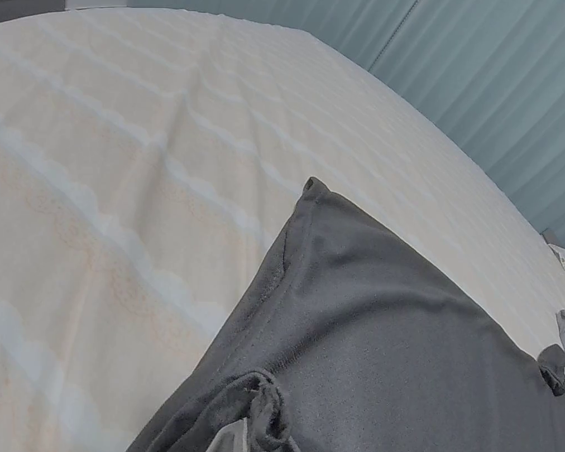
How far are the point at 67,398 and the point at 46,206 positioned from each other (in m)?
0.106

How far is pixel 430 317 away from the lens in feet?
0.737

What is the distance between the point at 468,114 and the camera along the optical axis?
1.310 m

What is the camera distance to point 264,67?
0.472 m

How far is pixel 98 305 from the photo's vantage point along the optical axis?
11.5 cm

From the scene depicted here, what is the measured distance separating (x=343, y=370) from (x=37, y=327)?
158 mm

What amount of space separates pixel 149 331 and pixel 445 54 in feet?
5.371

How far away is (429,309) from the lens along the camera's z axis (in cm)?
23.0

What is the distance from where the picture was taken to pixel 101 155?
17.7cm

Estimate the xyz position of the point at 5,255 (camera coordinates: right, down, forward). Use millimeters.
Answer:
(-134, 8, 104)

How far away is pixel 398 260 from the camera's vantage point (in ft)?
0.813

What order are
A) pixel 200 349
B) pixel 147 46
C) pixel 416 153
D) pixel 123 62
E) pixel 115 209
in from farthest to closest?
1. pixel 416 153
2. pixel 147 46
3. pixel 123 62
4. pixel 115 209
5. pixel 200 349

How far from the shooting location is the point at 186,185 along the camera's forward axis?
197 millimetres

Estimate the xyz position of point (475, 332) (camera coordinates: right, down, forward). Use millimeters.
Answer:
(196, 98, 250)

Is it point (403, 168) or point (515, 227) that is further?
point (515, 227)

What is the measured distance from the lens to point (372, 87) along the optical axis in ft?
2.807

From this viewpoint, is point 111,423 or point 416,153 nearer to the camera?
point 111,423

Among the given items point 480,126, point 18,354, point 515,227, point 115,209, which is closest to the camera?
point 18,354

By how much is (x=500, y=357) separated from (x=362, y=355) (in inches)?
8.21

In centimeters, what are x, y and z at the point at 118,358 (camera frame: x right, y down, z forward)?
(-7.1, 5.6, 10.4)

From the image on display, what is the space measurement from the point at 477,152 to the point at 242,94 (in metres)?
1.491

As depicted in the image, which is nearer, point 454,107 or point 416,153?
point 416,153

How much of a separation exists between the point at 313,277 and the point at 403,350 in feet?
0.280
